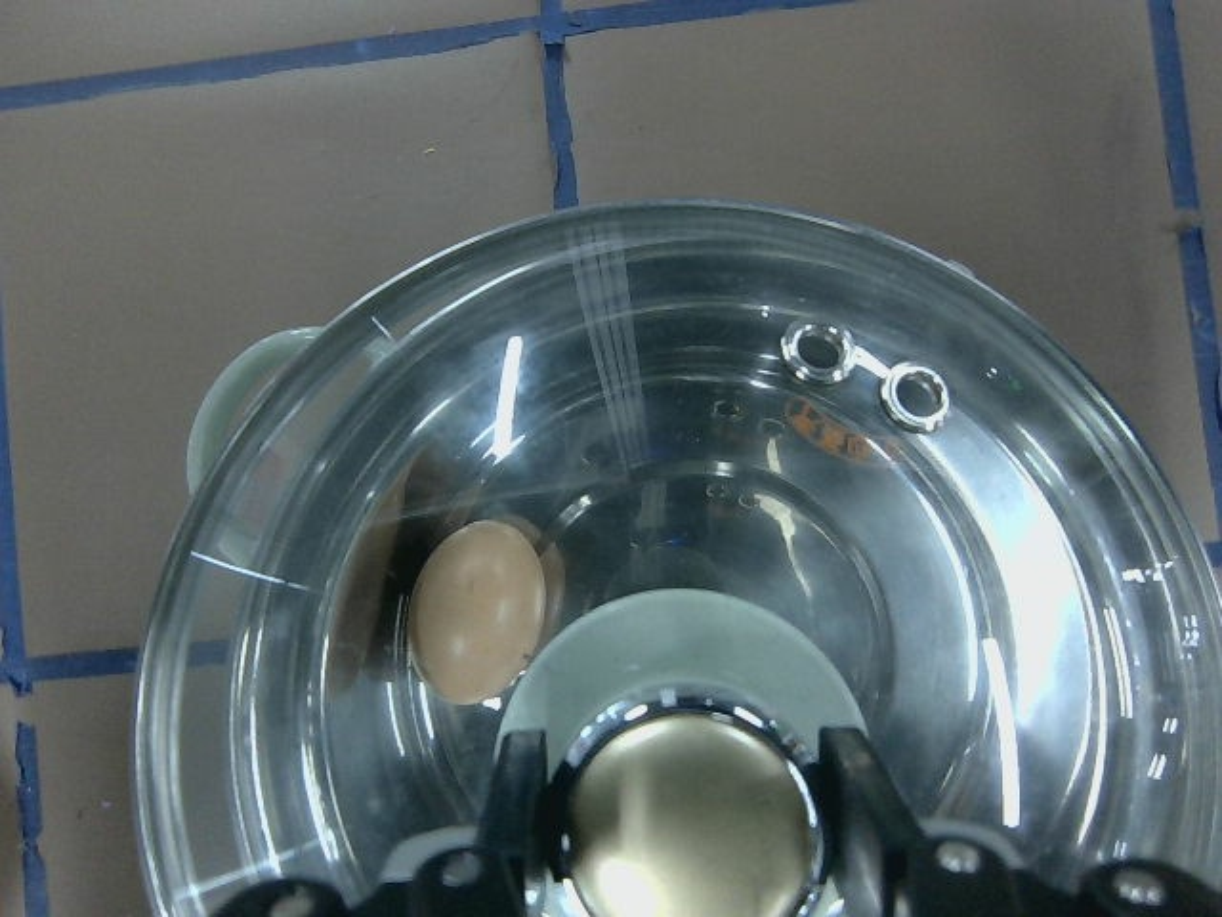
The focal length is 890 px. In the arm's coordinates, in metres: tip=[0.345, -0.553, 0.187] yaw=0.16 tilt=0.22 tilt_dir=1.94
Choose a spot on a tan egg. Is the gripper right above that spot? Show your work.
Tan egg: at (482, 593)
Spot straight below the gripper: (680, 778)
Gap right in the picture ≈ -0.057 m
Gap up in the picture ≈ 0.029 m
Picture right, in the arm's axes = (cos(yaw), sin(yaw)) = (cos(0.16), sin(0.16)) = (0.987, 0.159)
Picture up, in the arm's axes = (-sin(yaw), cos(yaw)) = (-0.159, 0.987)
Move = gap right * picture right + gap up * picture up = -0.057 * (0.987, 0.159) + 0.029 * (-0.159, 0.987) = (-0.061, 0.020) m
New position = tip + move = (0.345, -0.553) + (-0.061, 0.020) = (0.284, -0.533) m
Distance to move = sqrt((-0.061)^2 + 0.020^2) = 0.064 m
Lined up (within 0.02 m)? 0.064 >= 0.02, so no
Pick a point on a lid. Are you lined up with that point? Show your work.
Lid: at (778, 411)
Spot straight below the gripper: (680, 778)
Gap right in the picture ≈ 0.030 m
Gap up in the picture ≈ 0.078 m
Picture right, in the arm's axes = (cos(yaw), sin(yaw)) = (cos(0.16), sin(0.16)) = (0.987, 0.159)
Picture up, in the arm's axes = (-sin(yaw), cos(yaw)) = (-0.159, 0.987)
Move = gap right * picture right + gap up * picture up = 0.030 * (0.987, 0.159) + 0.078 * (-0.159, 0.987) = (0.017, 0.082) m
New position = tip + move = (0.345, -0.553) + (0.017, 0.082) = (0.362, -0.471) m
Distance to move = sqrt(0.017^2 + 0.082^2) = 0.084 m
Lined up (within 0.02 m)? 0.084 >= 0.02, so no
